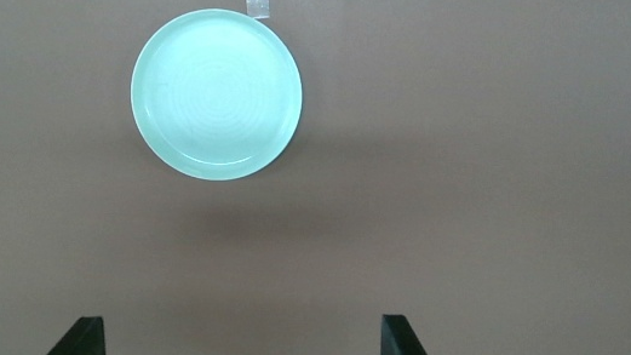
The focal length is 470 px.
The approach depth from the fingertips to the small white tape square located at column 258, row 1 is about 36 cm.
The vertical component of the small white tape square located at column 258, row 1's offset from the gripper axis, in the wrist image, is 19 cm up.
